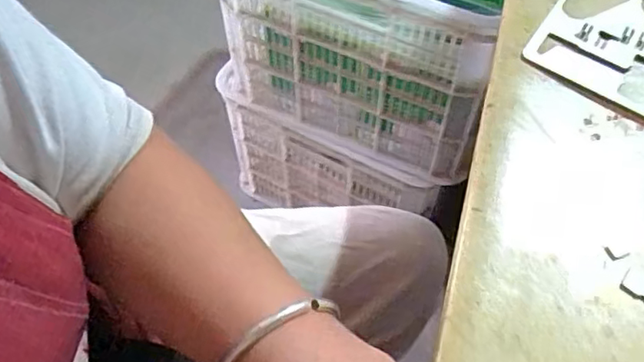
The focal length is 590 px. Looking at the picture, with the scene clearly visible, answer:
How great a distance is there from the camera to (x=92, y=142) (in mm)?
300

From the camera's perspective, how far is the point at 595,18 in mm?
453

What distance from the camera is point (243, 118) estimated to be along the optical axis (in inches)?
39.46

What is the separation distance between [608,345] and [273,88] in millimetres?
666

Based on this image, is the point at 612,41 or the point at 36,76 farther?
the point at 612,41

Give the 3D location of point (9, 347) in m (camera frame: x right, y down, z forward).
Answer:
(-0.124, 0.066, 0.244)

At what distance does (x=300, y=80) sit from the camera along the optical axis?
83.0 cm

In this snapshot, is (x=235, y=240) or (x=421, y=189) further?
(x=421, y=189)

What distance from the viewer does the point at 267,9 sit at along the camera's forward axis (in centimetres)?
76.4

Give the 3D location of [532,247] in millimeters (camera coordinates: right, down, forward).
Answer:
(126, 39, 352)

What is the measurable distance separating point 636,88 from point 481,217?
0.17 metres

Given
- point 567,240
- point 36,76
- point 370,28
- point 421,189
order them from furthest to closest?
point 421,189, point 370,28, point 567,240, point 36,76

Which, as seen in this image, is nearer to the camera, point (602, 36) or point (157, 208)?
point (157, 208)

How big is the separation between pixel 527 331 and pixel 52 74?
0.28m

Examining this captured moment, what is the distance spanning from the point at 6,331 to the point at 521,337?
24.7 centimetres

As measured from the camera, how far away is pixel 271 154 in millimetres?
1037

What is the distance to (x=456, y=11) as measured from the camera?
61.0 centimetres

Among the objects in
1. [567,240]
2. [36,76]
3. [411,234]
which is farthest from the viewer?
[411,234]

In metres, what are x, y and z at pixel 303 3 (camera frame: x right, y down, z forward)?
(-0.023, -0.222, 0.720)

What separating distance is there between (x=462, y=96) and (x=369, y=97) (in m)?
0.14

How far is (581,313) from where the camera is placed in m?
0.34

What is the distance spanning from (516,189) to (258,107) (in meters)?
0.63

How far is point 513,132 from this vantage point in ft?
1.30
